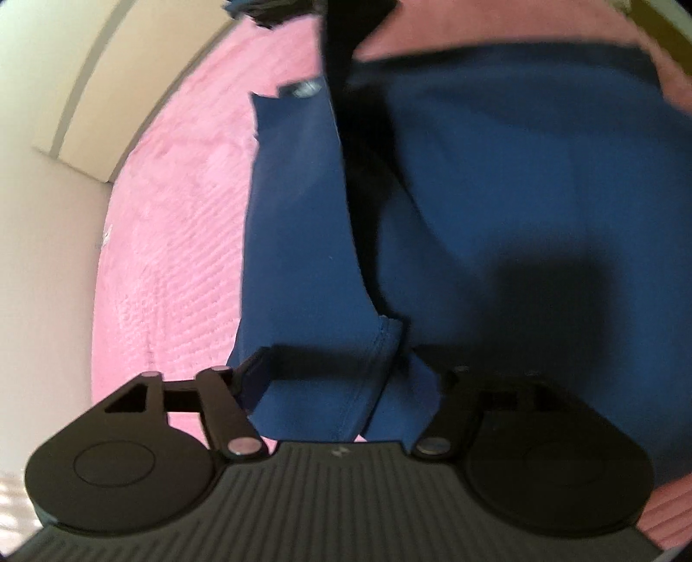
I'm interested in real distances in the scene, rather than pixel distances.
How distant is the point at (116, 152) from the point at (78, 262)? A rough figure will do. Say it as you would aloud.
Four hundred seventy-five millimetres
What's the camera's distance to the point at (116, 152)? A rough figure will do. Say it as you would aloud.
Nine hundred ninety-four millimetres
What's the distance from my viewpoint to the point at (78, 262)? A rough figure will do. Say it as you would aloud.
Nine hundred two millimetres
